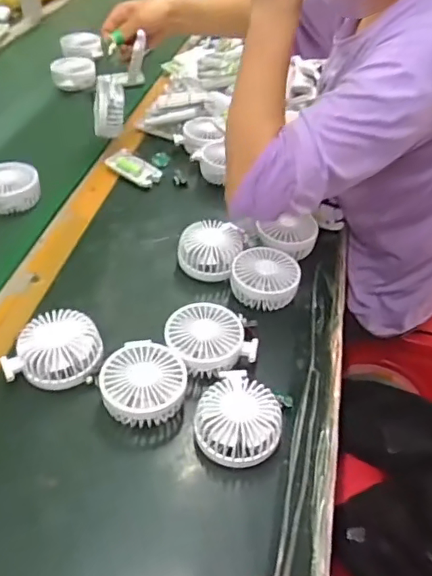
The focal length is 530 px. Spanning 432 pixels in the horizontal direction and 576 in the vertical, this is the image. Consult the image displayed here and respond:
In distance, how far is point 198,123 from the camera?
949 millimetres

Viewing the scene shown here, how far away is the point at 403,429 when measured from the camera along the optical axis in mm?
791

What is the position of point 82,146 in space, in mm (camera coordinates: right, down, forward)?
(-258, -273, 1048)

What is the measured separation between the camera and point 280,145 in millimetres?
596

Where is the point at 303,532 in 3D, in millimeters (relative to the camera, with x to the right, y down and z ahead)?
(81, 227, 479)

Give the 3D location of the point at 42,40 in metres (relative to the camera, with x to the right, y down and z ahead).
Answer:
(-0.424, -0.605, 1.346)

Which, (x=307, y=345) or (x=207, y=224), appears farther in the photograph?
(x=207, y=224)

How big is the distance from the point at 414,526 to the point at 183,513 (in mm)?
348

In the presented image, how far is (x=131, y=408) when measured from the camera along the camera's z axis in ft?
1.73

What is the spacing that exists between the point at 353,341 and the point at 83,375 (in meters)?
0.66

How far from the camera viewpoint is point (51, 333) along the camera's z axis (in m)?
0.59

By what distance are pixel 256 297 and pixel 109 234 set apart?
24.6 centimetres

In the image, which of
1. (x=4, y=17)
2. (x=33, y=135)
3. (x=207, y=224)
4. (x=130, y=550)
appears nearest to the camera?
(x=130, y=550)

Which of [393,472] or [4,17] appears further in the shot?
[4,17]

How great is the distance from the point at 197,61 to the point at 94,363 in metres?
0.84

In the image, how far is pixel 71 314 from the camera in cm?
61.0

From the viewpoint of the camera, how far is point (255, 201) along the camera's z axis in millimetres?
621

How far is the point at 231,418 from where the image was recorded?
1.685 feet

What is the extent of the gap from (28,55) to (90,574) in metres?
1.17

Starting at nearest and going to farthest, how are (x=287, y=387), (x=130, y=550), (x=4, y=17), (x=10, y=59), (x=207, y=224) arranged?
(x=130, y=550), (x=287, y=387), (x=207, y=224), (x=10, y=59), (x=4, y=17)

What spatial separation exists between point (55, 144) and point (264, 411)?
2.461 feet

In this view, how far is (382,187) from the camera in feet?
2.44

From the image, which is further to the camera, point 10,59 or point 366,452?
point 10,59
